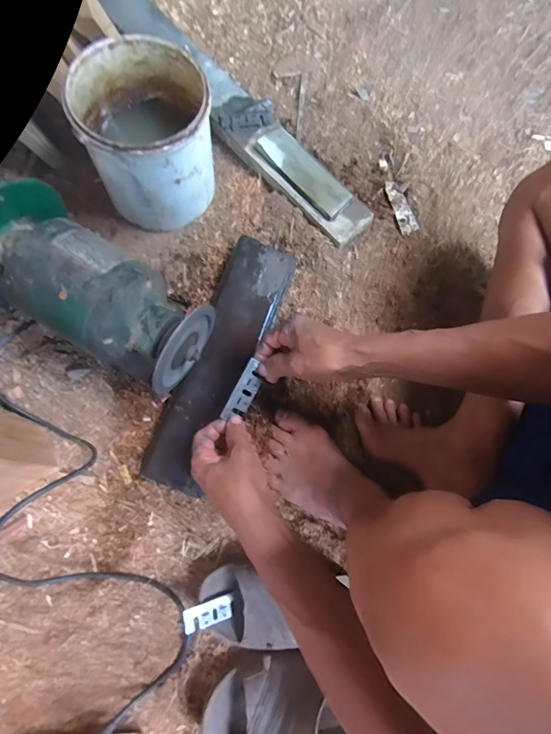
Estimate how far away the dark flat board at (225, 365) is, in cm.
61.0
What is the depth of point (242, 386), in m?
0.51
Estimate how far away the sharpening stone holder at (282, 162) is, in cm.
68.7
